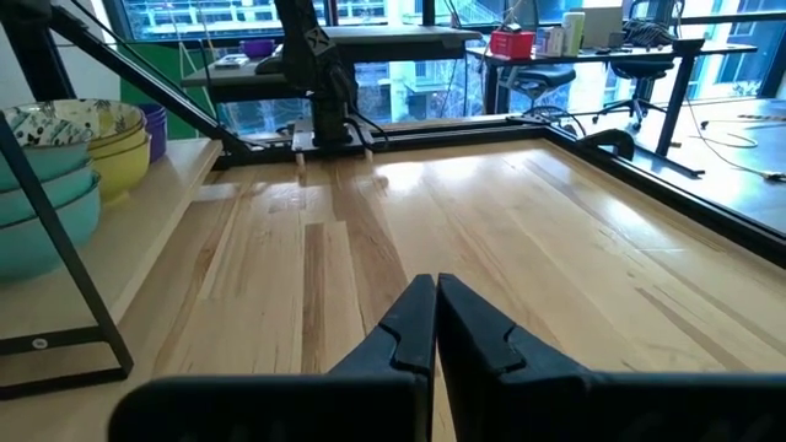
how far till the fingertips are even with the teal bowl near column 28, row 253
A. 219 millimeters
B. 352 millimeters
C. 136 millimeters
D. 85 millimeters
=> C.
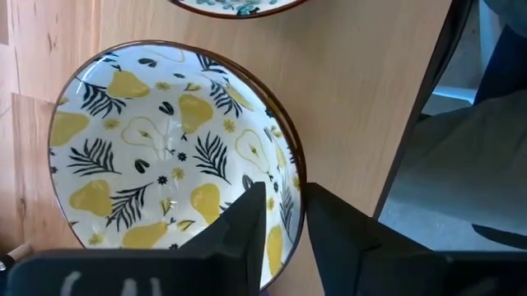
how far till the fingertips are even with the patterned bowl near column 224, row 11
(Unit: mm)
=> 19 millimeters
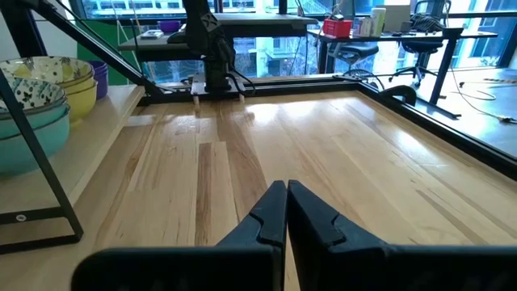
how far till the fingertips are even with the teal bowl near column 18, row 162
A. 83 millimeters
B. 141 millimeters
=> B.
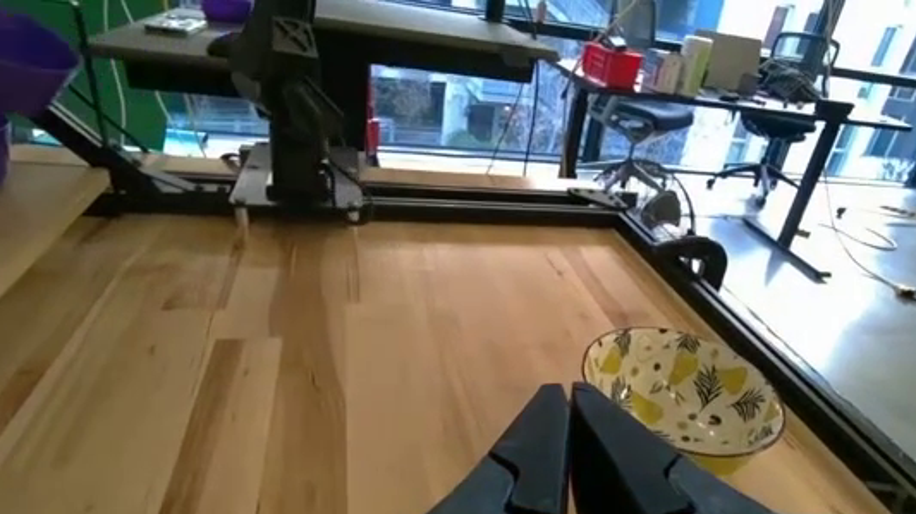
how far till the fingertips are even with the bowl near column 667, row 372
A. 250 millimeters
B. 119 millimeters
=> A.
